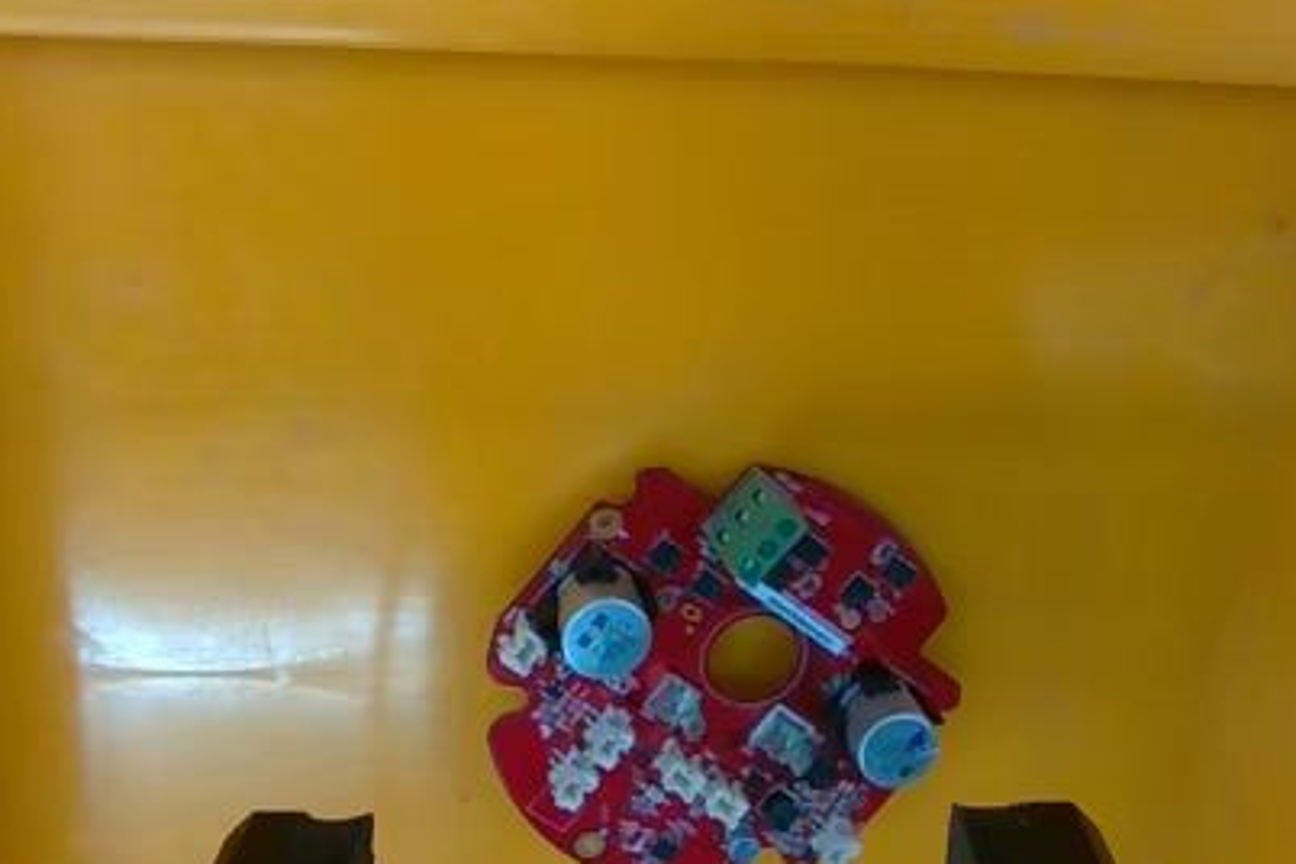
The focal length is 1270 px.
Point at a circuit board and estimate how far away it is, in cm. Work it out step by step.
Location: (723, 678)
Edge pixels: (501, 680), (952, 680)
Size in pixels = 952 - 501 = 451 px
True size ≈ 9.1 cm
Distance = focal length * true size / size in pixels = 1270 * 9.1 / 451 = 25.6 cm
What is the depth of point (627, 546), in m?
0.23
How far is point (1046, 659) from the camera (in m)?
0.26
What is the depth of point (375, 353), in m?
0.23
